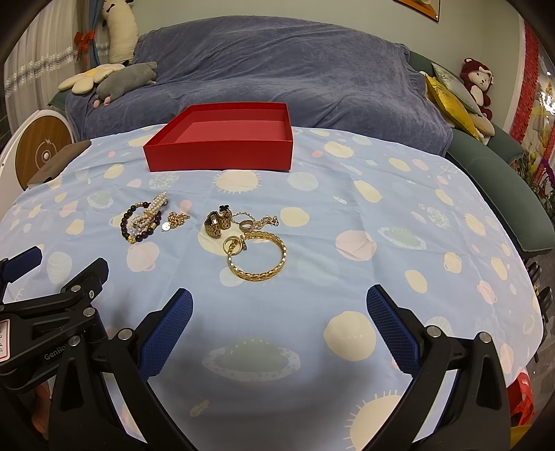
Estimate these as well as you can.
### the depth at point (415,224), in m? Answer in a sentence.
The camera sees point (415,224) at a depth of 0.264m.

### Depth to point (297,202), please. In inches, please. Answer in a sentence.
Point (297,202) appears at a camera distance of 10.8in.

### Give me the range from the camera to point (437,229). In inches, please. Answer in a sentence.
The camera is separated from point (437,229) by 10.2in.

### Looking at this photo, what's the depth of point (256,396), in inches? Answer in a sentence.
In this image, the depth of point (256,396) is roughly 4.7in.

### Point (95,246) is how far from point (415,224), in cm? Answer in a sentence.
Going straight from point (415,224) to point (95,246) covers 43.0cm.

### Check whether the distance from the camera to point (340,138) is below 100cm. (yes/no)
Yes.

